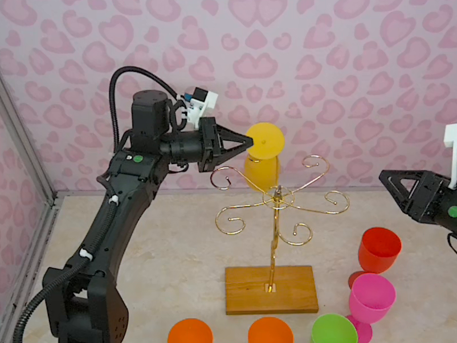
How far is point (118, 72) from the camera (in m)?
0.757
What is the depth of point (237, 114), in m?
1.074
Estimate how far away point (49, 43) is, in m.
0.928
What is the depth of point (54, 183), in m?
1.243
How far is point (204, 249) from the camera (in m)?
1.098
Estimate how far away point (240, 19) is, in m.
0.904
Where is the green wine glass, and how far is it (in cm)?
(333, 341), 82.3 cm
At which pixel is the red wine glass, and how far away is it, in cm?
(378, 248), 91.6 cm
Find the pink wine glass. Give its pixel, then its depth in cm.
(371, 299), 82.0 cm
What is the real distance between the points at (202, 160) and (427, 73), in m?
0.609
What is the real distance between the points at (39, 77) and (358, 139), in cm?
80.4
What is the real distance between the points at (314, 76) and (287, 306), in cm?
53.9
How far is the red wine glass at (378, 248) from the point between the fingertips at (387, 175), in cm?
29.5
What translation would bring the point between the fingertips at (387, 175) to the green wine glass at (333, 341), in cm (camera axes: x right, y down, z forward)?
-4.4, 30.0, 16.3
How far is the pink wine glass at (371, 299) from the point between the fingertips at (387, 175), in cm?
27.3
